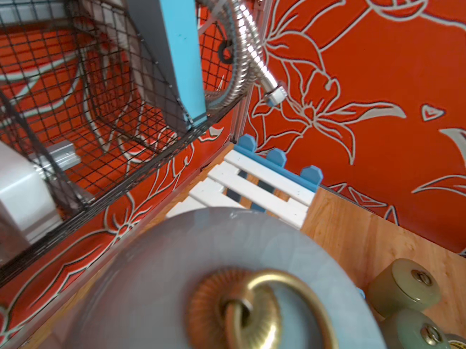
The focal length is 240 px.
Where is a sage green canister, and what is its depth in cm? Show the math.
Pixel: (405, 287)
Edge pixels: (378, 313), (428, 271)
Span in the image = √((428 − 378)² + (313 − 271)²) = 65 px
Actual span ≈ 11.1 cm
Distance from the camera = focal length × actual span ÷ span in the image = 240 × 11.1 ÷ 65 = 41.0 cm
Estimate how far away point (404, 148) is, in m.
0.60
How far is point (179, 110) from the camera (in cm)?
23.1
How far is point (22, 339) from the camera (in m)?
0.34
